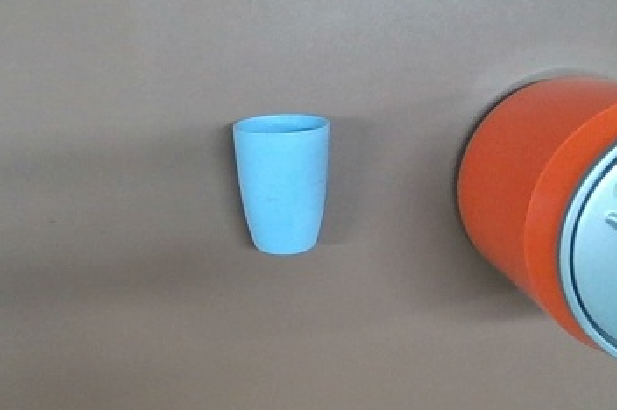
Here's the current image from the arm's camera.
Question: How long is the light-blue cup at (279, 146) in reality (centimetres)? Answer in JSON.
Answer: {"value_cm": 12.0}

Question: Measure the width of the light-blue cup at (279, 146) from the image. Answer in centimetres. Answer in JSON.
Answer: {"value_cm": 6.8}

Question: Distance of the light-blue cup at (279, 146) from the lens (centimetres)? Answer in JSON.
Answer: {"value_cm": 52.1}

